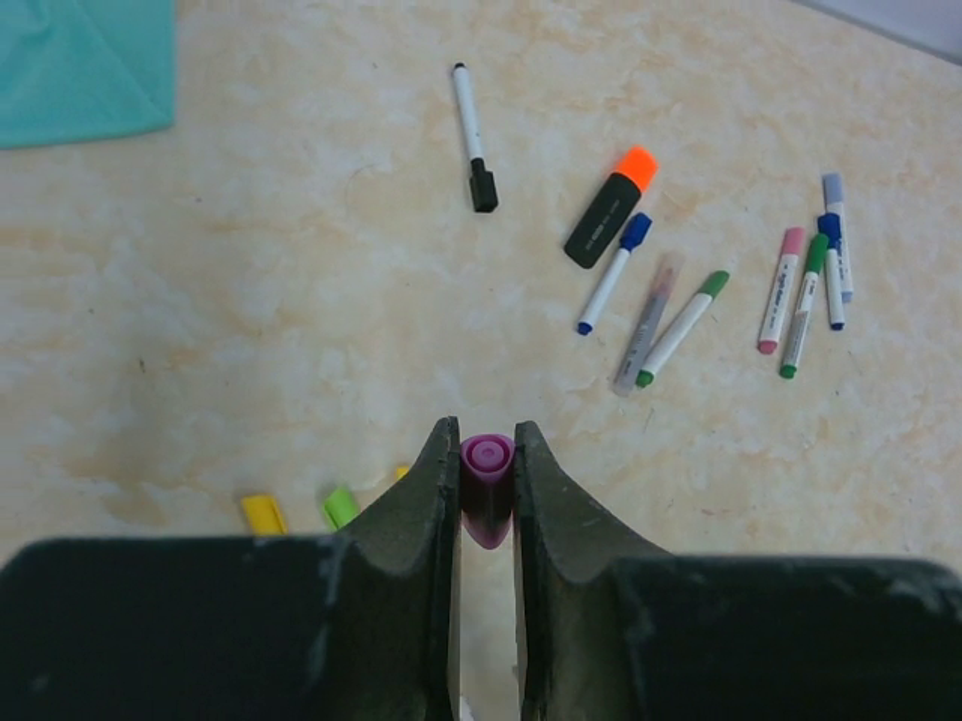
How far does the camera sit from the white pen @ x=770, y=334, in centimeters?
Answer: 44.1 centimeters.
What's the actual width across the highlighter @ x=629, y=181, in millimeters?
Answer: 26 millimeters.
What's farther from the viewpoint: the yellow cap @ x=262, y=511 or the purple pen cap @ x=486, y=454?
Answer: The yellow cap.
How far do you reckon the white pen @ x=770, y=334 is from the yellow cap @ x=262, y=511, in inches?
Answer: 14.6 inches.
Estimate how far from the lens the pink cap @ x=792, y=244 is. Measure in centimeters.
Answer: 48.0 centimeters.
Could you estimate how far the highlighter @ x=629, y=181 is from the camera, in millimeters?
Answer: 408 millimeters.
